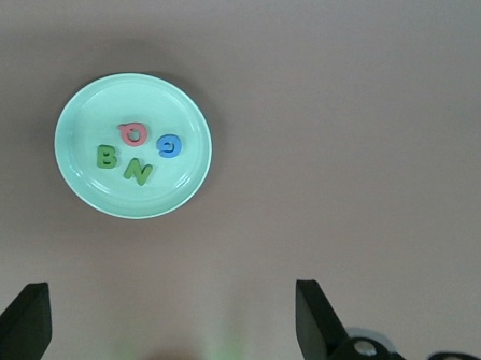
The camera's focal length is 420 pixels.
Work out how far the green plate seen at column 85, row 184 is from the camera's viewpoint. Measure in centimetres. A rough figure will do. It's 56 cm away.
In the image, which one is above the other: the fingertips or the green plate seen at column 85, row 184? In the image, the green plate seen at column 85, row 184 is above the fingertips.
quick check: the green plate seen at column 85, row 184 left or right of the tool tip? left
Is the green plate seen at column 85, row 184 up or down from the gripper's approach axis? Go down.
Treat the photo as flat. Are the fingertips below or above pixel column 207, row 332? In the photo, the fingertips are above pixel column 207, row 332.
